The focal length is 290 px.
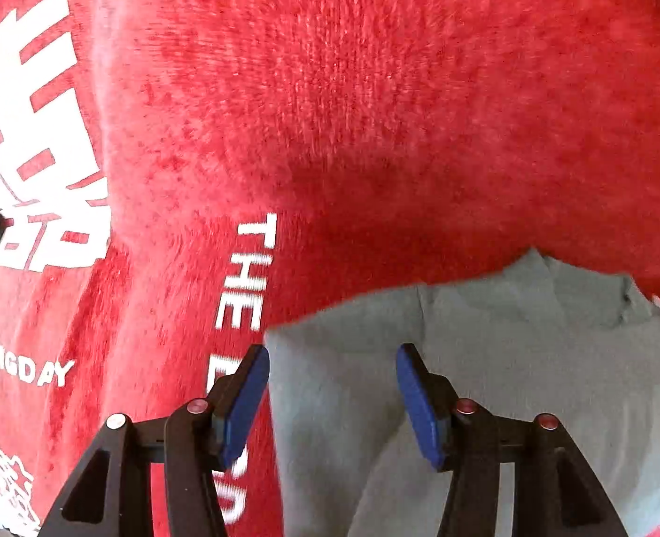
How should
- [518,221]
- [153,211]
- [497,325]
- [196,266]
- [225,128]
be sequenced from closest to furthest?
[225,128] → [518,221] → [497,325] → [153,211] → [196,266]

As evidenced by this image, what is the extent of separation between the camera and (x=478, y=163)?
0.114 meters

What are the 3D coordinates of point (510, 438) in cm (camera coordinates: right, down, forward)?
(5.2, 4.8, 6.0)

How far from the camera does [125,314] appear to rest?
0.216m

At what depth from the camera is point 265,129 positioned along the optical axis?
116mm

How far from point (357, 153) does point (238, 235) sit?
5.07 inches

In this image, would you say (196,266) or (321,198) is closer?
(321,198)

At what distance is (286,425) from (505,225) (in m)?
0.172

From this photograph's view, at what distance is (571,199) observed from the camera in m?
0.113

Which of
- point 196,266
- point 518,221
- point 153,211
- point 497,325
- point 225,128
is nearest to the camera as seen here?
point 225,128

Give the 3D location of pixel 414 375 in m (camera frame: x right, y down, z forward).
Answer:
(0.029, 0.037, 0.092)

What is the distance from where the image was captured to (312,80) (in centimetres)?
9.3

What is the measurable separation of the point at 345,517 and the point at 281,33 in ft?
0.739

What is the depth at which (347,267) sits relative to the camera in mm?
198

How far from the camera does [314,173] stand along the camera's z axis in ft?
0.458

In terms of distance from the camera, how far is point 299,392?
0.480 feet

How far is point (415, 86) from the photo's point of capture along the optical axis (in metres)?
0.089

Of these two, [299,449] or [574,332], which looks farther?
[574,332]

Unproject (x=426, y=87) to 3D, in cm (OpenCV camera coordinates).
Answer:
(3.6, -6.7, 8.8)

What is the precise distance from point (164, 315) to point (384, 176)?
18.8 cm

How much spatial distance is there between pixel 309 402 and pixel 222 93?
0.156 m

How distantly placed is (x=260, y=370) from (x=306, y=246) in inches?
4.58
